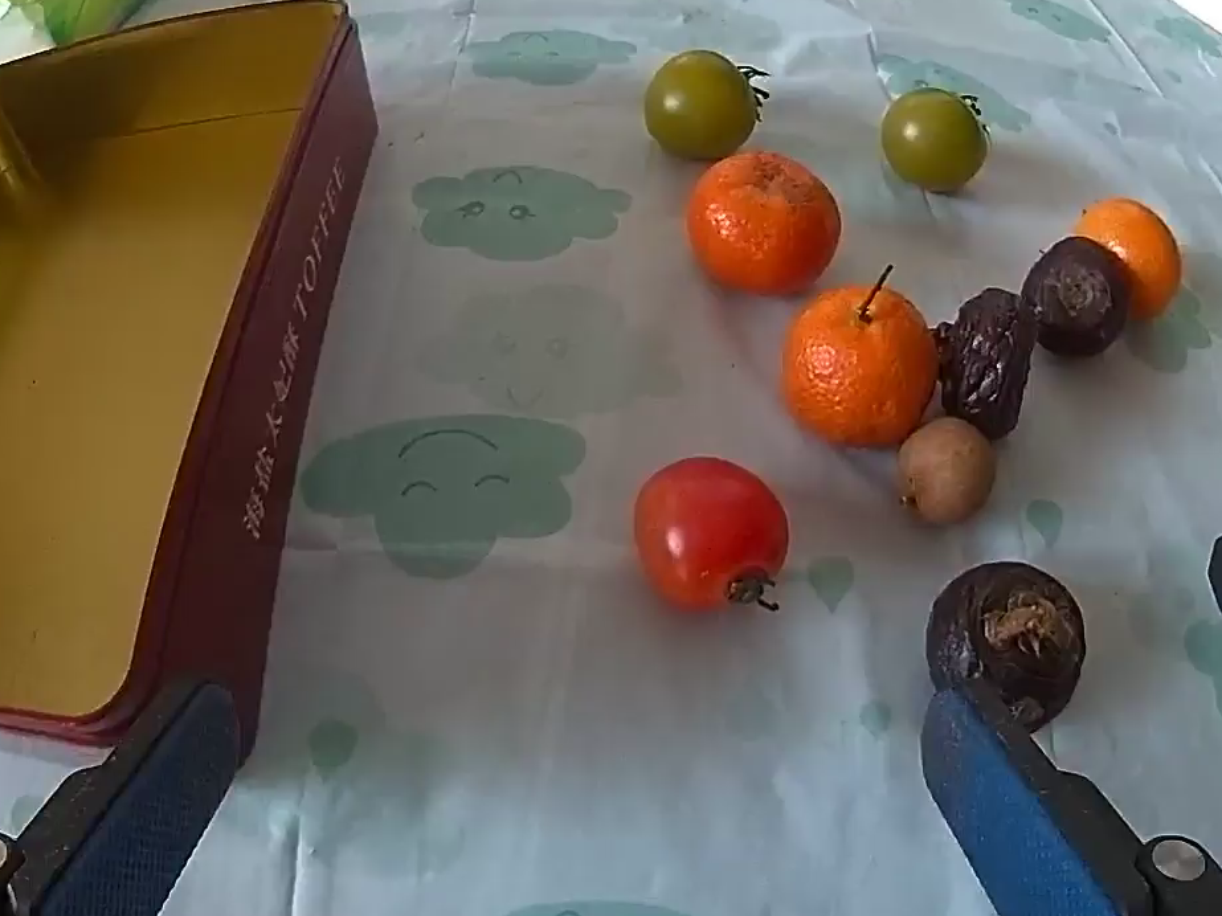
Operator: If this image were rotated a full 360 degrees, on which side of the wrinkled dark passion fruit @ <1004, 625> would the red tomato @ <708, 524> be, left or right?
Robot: Left.
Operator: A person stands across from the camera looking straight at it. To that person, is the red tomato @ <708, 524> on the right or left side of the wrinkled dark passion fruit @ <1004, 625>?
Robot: Right.
